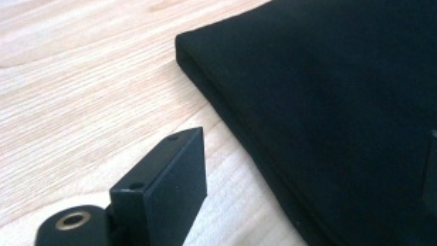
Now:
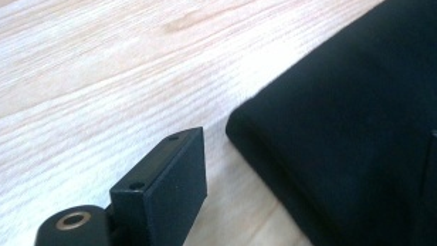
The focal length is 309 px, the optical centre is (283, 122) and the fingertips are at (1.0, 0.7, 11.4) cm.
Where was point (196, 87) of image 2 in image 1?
[164, 40]
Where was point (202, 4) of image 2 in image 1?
out of view
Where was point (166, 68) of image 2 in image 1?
[145, 31]
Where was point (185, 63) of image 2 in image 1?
[159, 27]
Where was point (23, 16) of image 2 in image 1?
[61, 6]
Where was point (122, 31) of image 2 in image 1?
[121, 12]
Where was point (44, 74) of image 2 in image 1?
[69, 36]
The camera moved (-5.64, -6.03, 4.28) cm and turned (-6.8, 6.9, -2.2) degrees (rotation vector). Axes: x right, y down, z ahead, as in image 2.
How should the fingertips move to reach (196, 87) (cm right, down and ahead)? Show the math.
Same point in image 1: (164, 40)
Lens distortion: small
Corrected for the turn = (164, 40) rotated by (6.8, -6.9, 2.2) degrees = (117, -13)
Parallax in y = -13 - 87 = -100 px
Pixels from centre = -13 - 122 = -135 px
Depth = (focal length * move down - pixels from centre * move ahead) / parallax = (309 * (-6.03) - (-135) * 4.28) / (-100) = (-1863.27 - (-577.8)) / (-100) = -1285.47 / (-100) = 12.9 cm
Right of the camera = (x - centre x) * depth / focal length = (196 - 283) * 12.9 / 309 = -3.6 cm
Down from the camera = (y - centre y) * depth / focal length = (87 - 122) * 12.9 / 309 = -1.5 cm
From the fingertips = (right, down, depth) - fingertips = (-3.6, -1.5, 12.9) - (1.0, 0.7, 11.4) = (-4.6, -2.2, 1.5) cm
Between the fingers? no
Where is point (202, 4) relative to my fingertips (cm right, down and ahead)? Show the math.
Same point in image 1: out of view, so can't triangulate
Depth ~ 15.4 cm
Right of the camera = (x - centre x) * depth / focal length = (202 - 283) * 15.4 / 309 = -4.0 cm
Down from the camera = (y - centre y) * depth / focal length = (4 - 122) * 15.4 / 309 = -5.9 cm
From the fingertips = (right, down, depth) - fingertips = (-4.0, -5.9, 15.4) - (1.0, 0.7, 11.4) = (-5.0, -6.6, 4.0) cm
Between the fingers? no
